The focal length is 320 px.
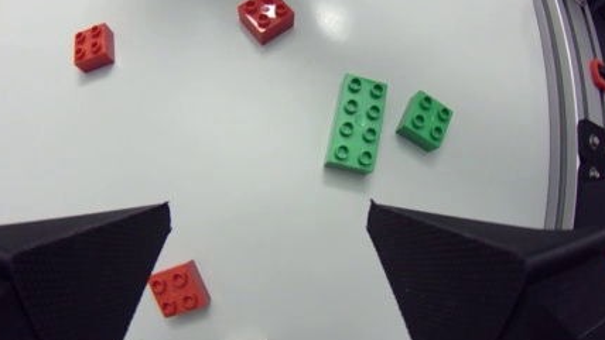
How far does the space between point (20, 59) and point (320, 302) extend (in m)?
0.351

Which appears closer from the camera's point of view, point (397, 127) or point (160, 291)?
point (160, 291)

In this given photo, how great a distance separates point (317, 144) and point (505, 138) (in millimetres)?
167

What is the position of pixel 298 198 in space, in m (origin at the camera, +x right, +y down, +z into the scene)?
(-0.002, 0.019, 0.220)

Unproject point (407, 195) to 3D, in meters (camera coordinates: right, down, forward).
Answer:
(0.077, 0.020, 0.226)

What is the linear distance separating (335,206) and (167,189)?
0.118 metres

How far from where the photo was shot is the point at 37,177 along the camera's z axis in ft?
0.666

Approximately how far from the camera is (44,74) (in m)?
0.213

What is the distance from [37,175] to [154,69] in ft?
0.461

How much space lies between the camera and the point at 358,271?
21.7 centimetres

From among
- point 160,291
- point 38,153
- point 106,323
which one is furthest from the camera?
point 38,153

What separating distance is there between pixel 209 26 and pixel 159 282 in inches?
7.75

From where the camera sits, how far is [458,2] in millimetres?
253

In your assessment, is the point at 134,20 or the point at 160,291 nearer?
the point at 160,291

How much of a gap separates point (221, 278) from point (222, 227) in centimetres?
3.6

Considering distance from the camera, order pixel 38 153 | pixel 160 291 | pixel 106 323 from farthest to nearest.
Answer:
1. pixel 38 153
2. pixel 160 291
3. pixel 106 323

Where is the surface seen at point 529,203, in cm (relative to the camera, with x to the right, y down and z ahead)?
(20.3, 3.7, 23.3)

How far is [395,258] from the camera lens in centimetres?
9.4

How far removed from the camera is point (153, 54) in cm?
22.4

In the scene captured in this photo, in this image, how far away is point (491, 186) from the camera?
232mm

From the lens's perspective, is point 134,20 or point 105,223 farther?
point 134,20

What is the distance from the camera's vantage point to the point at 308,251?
0.216 metres

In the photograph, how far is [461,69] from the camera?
24.2cm
